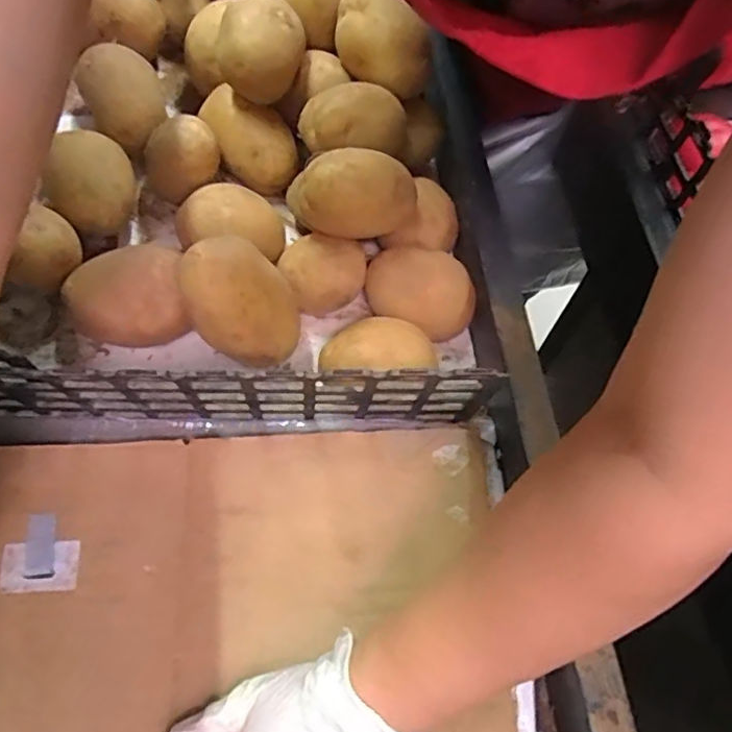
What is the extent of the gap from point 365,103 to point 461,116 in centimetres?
9.1

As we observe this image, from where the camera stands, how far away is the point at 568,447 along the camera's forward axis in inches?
10.36

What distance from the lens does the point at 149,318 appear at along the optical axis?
0.433m

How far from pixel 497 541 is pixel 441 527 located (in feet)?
0.475

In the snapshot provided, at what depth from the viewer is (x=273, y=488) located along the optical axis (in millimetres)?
416

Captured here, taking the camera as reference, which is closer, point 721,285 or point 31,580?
point 721,285

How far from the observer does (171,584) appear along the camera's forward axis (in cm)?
39.1

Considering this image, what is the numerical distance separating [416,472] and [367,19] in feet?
1.143

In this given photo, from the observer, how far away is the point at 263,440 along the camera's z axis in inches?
16.77

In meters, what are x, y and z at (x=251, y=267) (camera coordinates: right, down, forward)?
(-0.076, -0.066, 0.412)

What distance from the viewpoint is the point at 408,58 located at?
48.0 cm

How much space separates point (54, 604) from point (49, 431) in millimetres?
115

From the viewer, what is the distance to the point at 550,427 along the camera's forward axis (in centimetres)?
40.5

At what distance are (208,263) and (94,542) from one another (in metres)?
0.192

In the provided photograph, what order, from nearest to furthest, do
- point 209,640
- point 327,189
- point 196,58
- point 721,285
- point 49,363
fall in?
point 721,285 < point 209,640 < point 327,189 < point 49,363 < point 196,58

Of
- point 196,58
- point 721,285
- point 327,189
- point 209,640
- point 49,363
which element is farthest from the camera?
point 196,58

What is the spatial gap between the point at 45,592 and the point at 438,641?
0.251 meters

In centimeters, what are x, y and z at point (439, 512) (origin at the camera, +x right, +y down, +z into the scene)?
(4.9, 9.8, 41.7)

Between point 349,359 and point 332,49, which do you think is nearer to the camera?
point 349,359

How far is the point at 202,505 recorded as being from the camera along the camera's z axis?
0.410 meters

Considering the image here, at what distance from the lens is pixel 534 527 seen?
0.257m

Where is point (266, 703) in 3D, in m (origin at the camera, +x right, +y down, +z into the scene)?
(-0.054, 0.184, 0.342)

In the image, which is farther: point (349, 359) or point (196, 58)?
point (196, 58)
